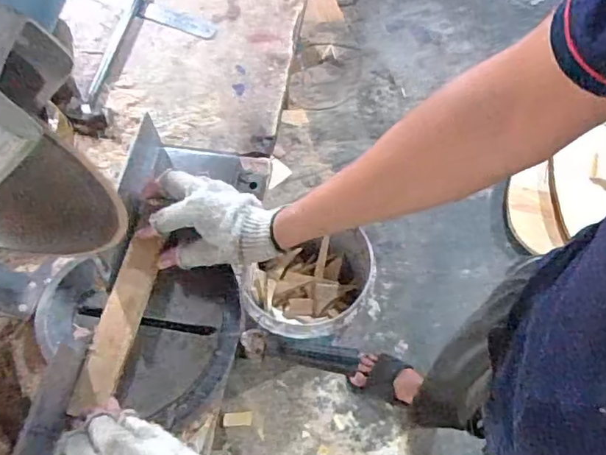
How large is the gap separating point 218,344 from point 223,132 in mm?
312

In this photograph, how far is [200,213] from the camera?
550 mm

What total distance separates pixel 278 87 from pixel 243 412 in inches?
31.61

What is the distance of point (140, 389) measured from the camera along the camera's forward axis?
0.522 m

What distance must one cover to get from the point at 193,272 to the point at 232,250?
0.056 m

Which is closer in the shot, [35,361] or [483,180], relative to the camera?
[483,180]

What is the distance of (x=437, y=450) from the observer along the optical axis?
48.12 inches

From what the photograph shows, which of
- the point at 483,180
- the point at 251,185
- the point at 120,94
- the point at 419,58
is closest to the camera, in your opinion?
the point at 483,180

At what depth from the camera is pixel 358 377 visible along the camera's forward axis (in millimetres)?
1291

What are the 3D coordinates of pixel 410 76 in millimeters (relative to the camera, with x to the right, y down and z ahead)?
(333, -471, 1681)

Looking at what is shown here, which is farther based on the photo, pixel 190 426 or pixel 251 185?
pixel 251 185

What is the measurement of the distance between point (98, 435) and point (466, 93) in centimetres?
41.2

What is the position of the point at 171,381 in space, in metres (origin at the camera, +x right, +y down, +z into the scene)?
(-0.129, 0.151, 0.527)

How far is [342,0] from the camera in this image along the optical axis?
1.807 metres

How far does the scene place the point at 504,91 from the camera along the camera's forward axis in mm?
385

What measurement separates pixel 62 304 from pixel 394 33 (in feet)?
4.935

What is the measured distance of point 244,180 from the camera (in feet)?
2.176

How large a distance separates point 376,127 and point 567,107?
1.246m

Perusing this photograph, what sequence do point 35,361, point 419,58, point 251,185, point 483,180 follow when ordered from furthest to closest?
point 419,58 > point 251,185 > point 35,361 > point 483,180

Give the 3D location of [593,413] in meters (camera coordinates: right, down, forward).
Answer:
(0.180, 0.115, 0.336)

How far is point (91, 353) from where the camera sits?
53.0cm

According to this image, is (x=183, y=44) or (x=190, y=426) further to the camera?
(x=183, y=44)

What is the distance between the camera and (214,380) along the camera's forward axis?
532 millimetres
